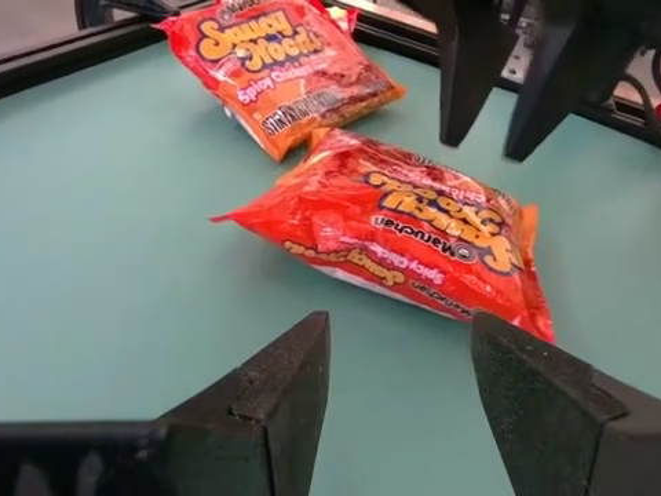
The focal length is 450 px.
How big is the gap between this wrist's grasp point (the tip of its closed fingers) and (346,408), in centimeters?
8.0

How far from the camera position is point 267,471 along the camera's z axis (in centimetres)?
6.1

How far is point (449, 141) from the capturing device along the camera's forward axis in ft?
0.769

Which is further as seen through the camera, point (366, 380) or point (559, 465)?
point (366, 380)

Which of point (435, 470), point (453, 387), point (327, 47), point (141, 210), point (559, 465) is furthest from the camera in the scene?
point (327, 47)

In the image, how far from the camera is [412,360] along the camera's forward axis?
0.642ft

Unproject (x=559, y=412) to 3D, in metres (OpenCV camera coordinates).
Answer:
(0.035, 0.025, 0.065)

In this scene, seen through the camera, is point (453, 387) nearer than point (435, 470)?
No

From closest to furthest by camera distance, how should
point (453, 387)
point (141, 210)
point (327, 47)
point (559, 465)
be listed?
point (559, 465)
point (453, 387)
point (141, 210)
point (327, 47)

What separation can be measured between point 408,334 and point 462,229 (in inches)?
2.14

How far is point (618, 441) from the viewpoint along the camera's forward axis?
52 millimetres

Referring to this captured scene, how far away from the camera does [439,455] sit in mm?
166

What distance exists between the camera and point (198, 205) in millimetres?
248

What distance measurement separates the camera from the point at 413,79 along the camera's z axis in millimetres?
419

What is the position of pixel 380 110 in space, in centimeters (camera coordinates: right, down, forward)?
(4.1, -11.1, 36.2)

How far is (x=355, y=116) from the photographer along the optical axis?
0.331 metres

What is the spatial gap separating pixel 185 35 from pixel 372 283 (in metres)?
0.214

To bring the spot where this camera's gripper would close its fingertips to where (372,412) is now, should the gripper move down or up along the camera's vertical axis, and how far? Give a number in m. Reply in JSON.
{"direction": "down", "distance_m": 0.045}

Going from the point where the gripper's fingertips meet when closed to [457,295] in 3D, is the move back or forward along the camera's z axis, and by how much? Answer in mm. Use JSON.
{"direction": "forward", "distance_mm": 75}

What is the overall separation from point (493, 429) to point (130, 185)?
0.226 metres

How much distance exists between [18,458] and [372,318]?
0.178 m

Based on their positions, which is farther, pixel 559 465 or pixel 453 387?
pixel 453 387

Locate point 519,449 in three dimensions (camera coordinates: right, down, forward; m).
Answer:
(0.035, 0.037, 0.078)

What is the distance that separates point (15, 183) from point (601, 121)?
1.535 feet

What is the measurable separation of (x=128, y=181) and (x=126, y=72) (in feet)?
0.434

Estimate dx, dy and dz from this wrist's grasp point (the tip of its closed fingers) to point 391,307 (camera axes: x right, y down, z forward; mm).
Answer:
(12, 9, 107)

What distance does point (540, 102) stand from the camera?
17.9 cm
